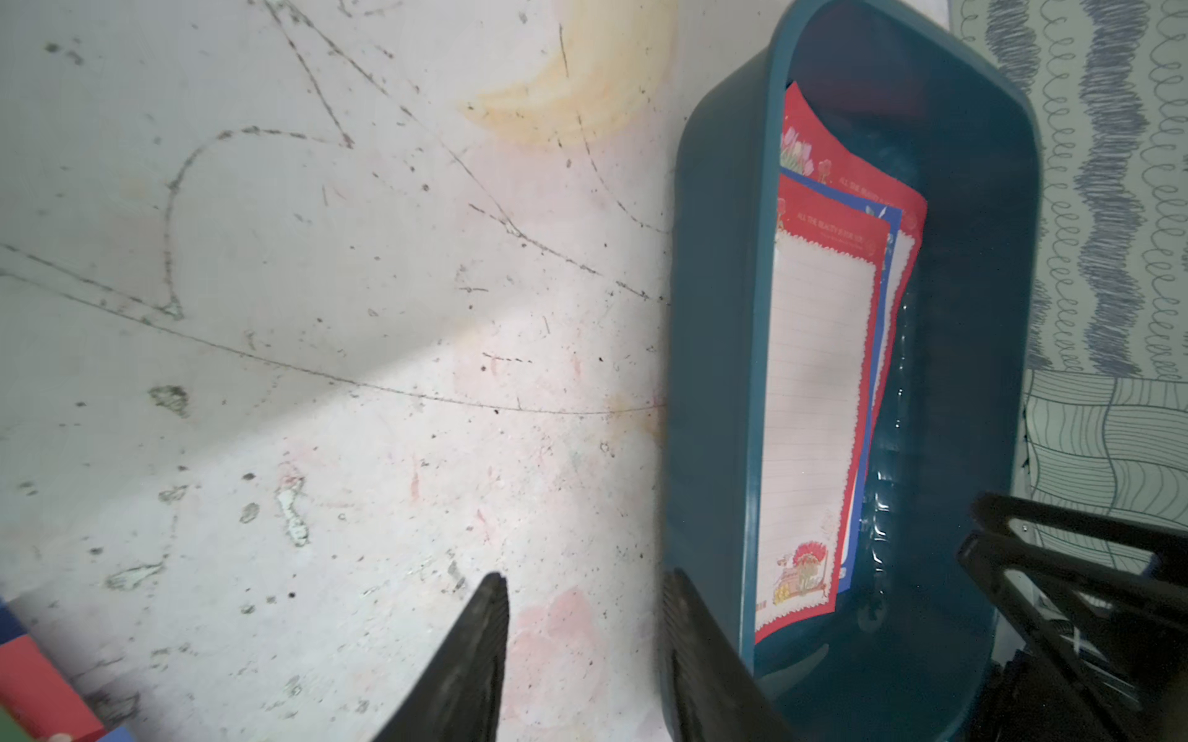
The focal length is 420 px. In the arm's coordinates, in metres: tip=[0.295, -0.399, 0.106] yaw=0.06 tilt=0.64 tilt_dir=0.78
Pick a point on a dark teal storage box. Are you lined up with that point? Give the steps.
Dark teal storage box: pixel (913, 101)
Going straight down, the gripper lands at: (481, 480)
Gap right in the picture ≈ 0.230 m
Gap up in the picture ≈ 0.174 m
Picture right, in the arm's axes = (cos(yaw), sin(yaw)) = (cos(0.06), sin(0.06)) = (0.998, 0.060)
Picture up, in the arm's axes = (-sin(yaw), cos(yaw)) = (-0.060, 0.998)
Move = gap right · picture right + gap up · picture up = 0.230 · (0.998, 0.060) + 0.174 · (-0.060, 0.998) = (0.219, 0.187) m
Target = tip + move = (0.295, -0.399) + (0.219, 0.187) = (0.514, -0.212) m
Distance to move = √(0.219² + 0.187²) = 0.288 m
Lined up (within 0.02 m)? 0.288 ≥ 0.02, so no
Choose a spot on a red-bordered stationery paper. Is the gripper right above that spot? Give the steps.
Red-bordered stationery paper: pixel (831, 240)
Going straight down, the gripper lands at: (481, 480)
Gap right in the picture ≈ 0.214 m
Gap up in the picture ≈ 0.108 m
Picture right, in the arm's axes = (cos(yaw), sin(yaw)) = (cos(0.06), sin(0.06)) = (0.998, 0.060)
Picture up, in the arm's axes = (-sin(yaw), cos(yaw)) = (-0.060, 0.998)
Move = gap right · picture right + gap up · picture up = 0.214 · (0.998, 0.060) + 0.108 · (-0.060, 0.998) = (0.207, 0.121) m
Target = tip + move = (0.295, -0.399) + (0.207, 0.121) = (0.502, -0.278) m
Distance to move = √(0.207² + 0.121²) = 0.240 m
Lined up (within 0.02 m)? 0.240 ≥ 0.02, so no
